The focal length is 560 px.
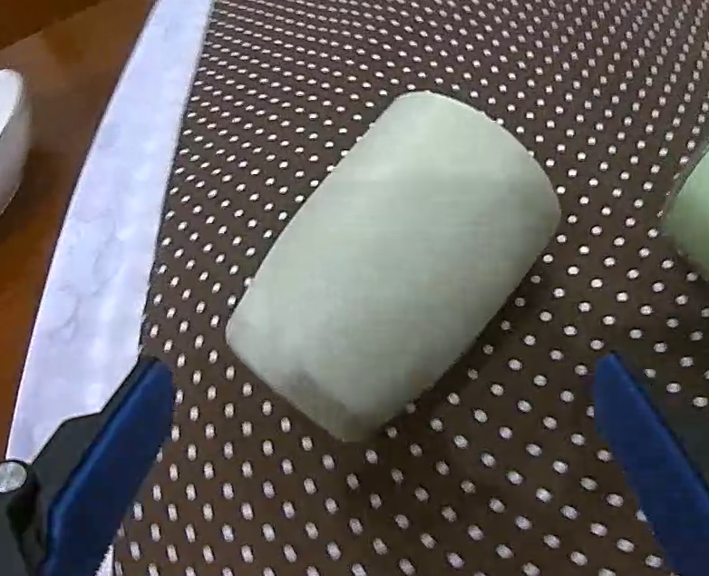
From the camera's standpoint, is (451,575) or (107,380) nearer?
(451,575)

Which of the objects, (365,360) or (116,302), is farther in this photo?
(116,302)

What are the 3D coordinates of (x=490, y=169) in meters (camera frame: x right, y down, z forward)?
(0.041, -0.036, 0.164)

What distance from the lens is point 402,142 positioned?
17.1cm

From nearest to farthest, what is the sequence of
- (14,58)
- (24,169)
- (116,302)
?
(116,302), (24,169), (14,58)

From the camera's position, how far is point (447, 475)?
187mm

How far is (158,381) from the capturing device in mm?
109

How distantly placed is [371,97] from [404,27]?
0.232ft

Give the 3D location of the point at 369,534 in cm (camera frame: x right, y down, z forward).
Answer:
(0.4, 8.7, 18.2)

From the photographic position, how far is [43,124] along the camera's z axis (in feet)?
1.270

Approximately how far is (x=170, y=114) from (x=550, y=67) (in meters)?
0.239

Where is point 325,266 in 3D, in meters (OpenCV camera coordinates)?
(-0.009, -0.006, 0.165)

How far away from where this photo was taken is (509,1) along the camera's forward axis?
326 millimetres

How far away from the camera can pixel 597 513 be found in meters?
0.166

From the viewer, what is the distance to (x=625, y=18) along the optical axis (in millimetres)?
289

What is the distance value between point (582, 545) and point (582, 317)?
8.7 centimetres

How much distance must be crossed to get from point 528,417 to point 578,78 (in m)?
0.190

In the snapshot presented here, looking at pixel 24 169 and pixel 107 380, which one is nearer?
pixel 107 380

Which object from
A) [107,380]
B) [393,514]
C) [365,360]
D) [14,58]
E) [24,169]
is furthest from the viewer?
[14,58]

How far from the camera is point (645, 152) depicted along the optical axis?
0.774 feet

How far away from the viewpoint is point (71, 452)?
3.30 inches

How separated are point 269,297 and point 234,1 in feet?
1.134

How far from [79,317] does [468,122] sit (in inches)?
8.51
